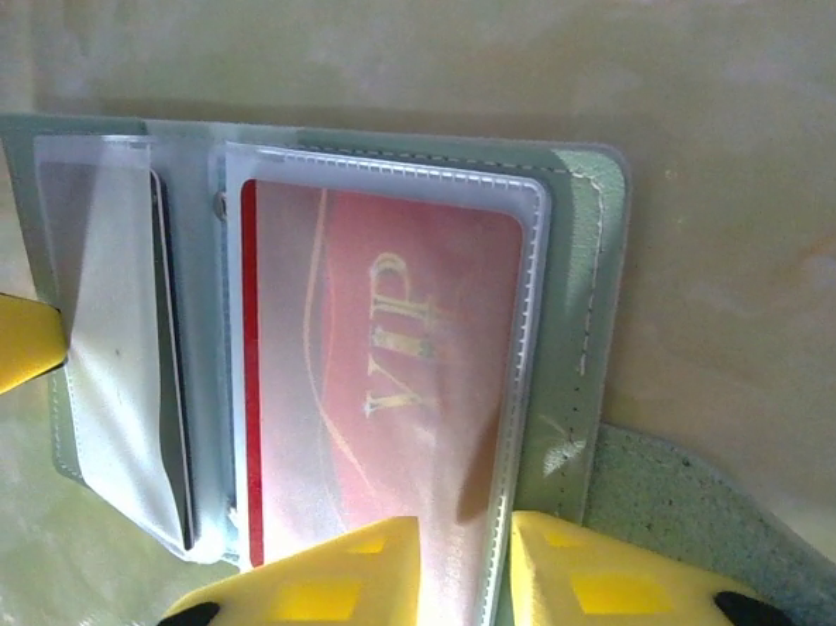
Trimming the picture from its right side, which would disappear sooner: the red card at (381, 395) or the dark card at (172, 395)? the red card
To push the red card at (381, 395) toward the dark card at (172, 395), which side of the red card at (381, 395) does my hand go on, right or left, from the camera's view? right
